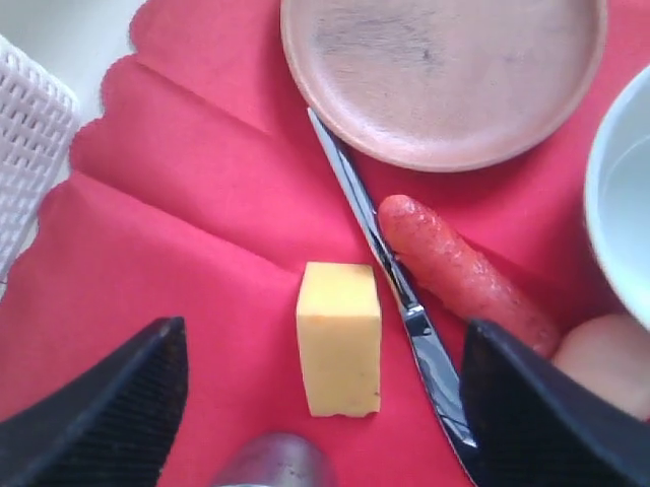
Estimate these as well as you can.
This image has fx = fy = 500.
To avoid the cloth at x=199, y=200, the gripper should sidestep right.
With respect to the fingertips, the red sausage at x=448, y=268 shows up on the right side of the frame.
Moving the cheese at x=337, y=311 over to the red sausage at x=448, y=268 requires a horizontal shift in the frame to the right.
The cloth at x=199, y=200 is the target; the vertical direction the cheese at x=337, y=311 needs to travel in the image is up.
